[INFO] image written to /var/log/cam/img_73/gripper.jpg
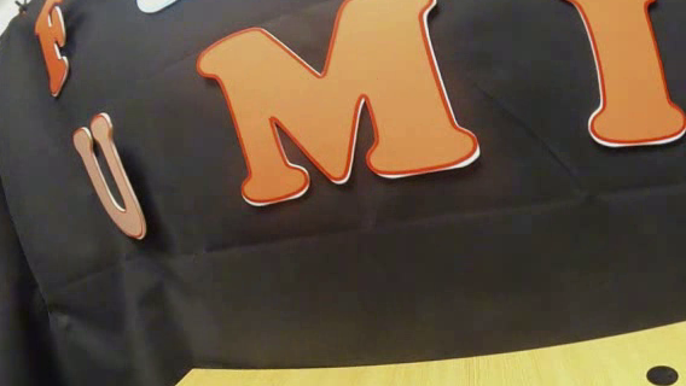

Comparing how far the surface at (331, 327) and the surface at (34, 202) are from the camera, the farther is the surface at (34, 202).
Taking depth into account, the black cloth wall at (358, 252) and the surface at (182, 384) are 558 millimeters apart.
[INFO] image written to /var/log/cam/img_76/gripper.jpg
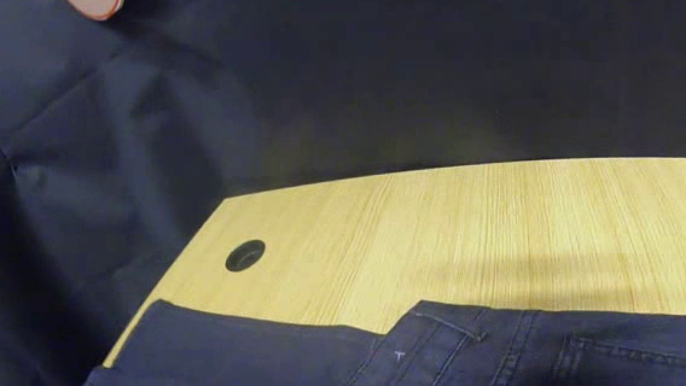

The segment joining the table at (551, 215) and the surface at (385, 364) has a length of 217 millimeters.
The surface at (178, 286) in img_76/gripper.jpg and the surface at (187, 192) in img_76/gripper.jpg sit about 220 millimeters from each other.
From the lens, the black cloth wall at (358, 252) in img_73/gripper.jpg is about 561 millimeters away.
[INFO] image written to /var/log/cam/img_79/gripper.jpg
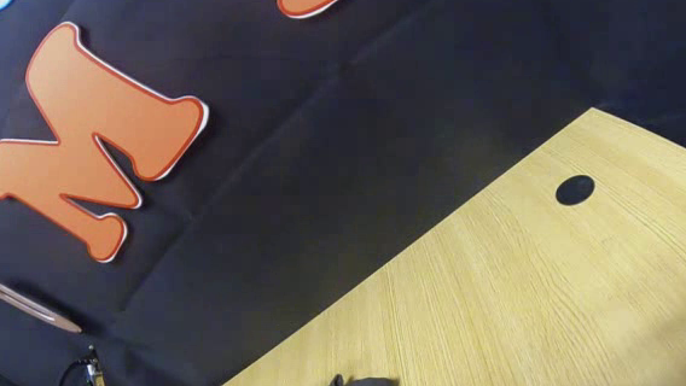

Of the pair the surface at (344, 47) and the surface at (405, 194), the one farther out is the surface at (405, 194).
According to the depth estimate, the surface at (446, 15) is 432 millimeters from the camera.
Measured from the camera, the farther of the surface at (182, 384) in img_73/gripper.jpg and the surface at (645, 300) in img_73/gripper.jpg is the surface at (182, 384) in img_73/gripper.jpg.
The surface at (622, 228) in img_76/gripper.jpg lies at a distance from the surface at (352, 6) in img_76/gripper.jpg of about 325 millimeters.
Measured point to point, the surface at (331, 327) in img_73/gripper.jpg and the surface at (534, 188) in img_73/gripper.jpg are 415 millimeters apart.
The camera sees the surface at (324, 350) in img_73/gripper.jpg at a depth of 637 millimeters.
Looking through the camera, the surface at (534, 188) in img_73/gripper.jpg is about 469 millimeters away.
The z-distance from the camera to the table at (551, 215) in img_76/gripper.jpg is 312 millimeters.
